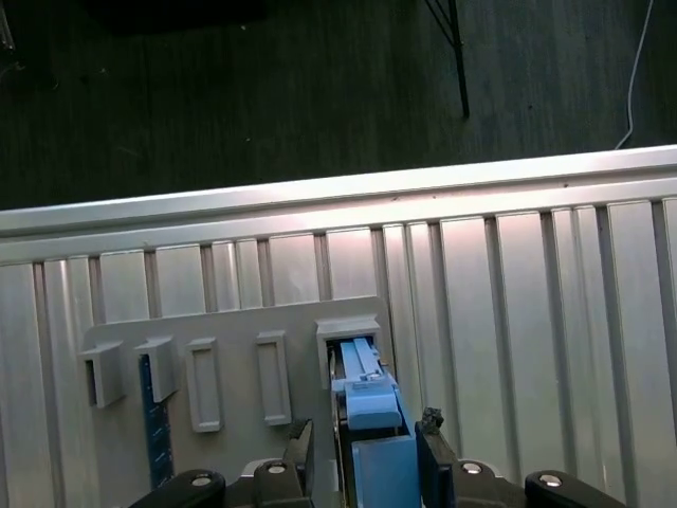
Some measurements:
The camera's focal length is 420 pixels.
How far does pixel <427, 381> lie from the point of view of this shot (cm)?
It's about 29 cm away.
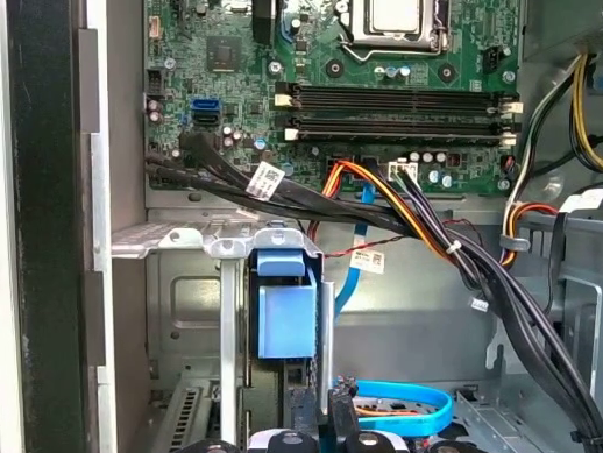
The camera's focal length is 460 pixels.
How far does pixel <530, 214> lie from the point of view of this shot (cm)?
It's about 29 cm away.
